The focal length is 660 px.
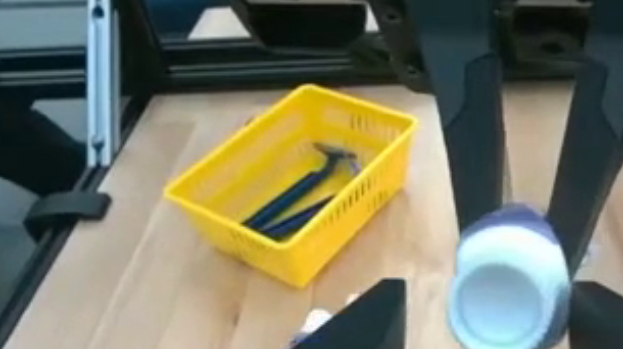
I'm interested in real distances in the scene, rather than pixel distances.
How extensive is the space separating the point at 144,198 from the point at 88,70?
5.29 inches

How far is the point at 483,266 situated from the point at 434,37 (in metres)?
0.071

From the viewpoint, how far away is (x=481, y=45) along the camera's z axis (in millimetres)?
143

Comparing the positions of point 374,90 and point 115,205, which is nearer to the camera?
point 115,205

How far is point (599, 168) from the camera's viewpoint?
0.129 meters

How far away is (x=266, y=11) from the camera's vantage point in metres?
0.202

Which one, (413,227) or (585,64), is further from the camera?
(413,227)

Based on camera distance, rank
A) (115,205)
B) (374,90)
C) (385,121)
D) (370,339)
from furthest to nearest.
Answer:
(374,90) > (115,205) > (385,121) > (370,339)

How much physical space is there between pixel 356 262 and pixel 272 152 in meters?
0.119

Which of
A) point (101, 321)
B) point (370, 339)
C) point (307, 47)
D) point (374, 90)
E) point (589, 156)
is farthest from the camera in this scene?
point (374, 90)

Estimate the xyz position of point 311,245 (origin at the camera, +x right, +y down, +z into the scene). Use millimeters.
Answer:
(2, 46, 428)

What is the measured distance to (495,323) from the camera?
93mm

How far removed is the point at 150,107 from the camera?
2.189 ft

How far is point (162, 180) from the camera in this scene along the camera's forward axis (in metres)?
0.572

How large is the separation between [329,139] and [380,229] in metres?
0.099

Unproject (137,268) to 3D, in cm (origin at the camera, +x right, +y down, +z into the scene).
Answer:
(-11.9, 6.7, 49.6)

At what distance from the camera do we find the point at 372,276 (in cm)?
44.8

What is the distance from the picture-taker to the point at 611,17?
131 millimetres

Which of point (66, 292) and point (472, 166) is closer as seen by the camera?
point (472, 166)

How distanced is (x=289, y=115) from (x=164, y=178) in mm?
120

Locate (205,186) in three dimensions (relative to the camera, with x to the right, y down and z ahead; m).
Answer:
(-0.071, 0.009, 0.482)

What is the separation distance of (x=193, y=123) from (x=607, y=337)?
0.574 metres

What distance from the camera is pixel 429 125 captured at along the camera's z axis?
57.0 centimetres
